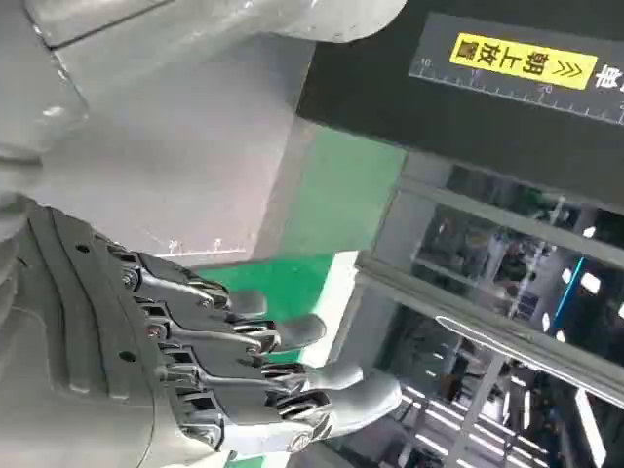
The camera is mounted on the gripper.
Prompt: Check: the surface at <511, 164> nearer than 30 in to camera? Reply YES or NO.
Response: YES.

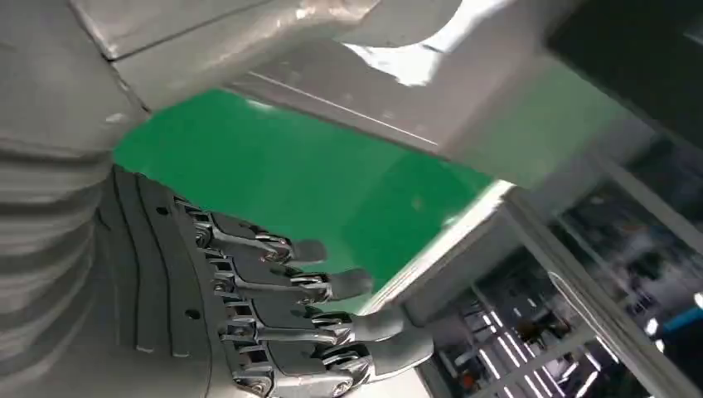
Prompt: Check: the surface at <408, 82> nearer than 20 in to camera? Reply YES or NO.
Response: YES.

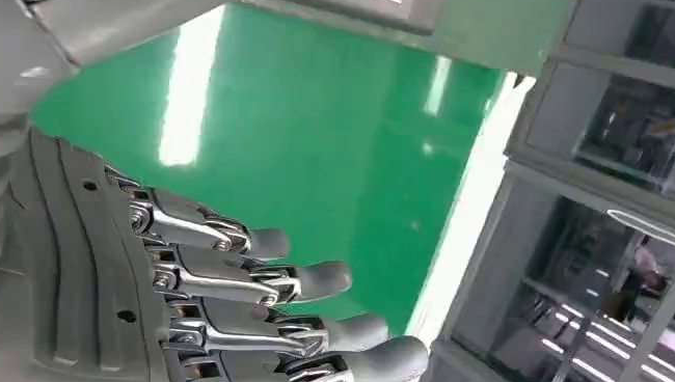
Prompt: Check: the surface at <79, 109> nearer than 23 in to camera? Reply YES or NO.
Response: YES.

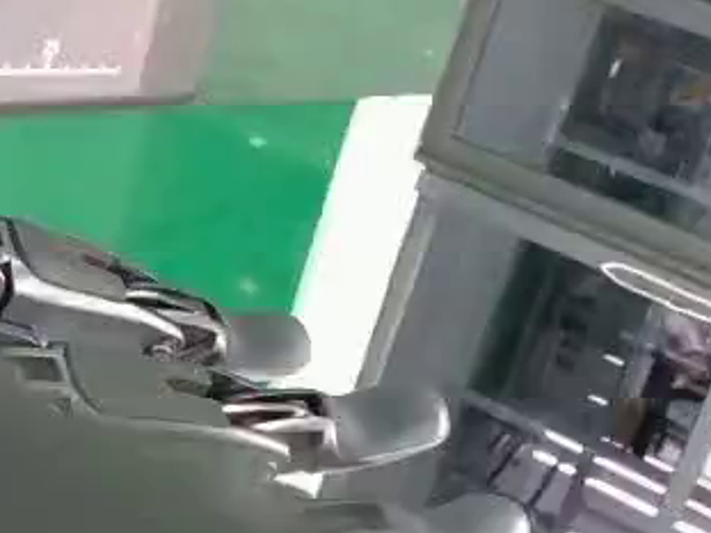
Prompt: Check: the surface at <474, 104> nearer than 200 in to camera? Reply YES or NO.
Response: YES.

